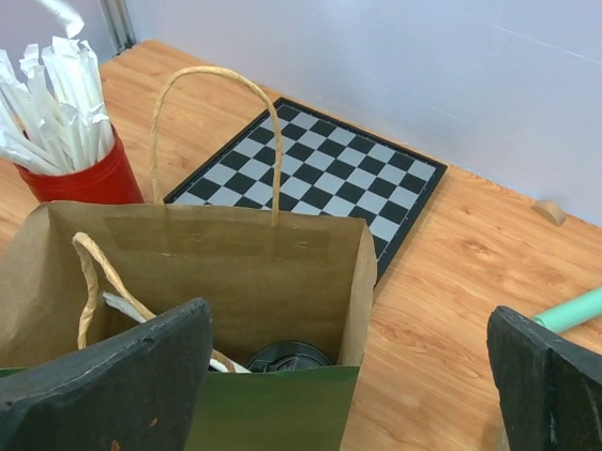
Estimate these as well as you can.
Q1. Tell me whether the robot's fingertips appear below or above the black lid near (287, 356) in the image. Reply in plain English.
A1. In the image, the robot's fingertips are above the black lid near (287, 356).

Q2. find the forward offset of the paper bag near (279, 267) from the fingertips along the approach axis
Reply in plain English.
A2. It's 141 millimetres.

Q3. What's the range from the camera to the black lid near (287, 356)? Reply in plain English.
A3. 408 millimetres from the camera.

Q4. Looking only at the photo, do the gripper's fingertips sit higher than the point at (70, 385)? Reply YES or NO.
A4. YES.

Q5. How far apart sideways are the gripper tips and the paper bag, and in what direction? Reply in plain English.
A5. Maybe 64 millimetres left.

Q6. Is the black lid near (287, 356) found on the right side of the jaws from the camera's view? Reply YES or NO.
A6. NO.

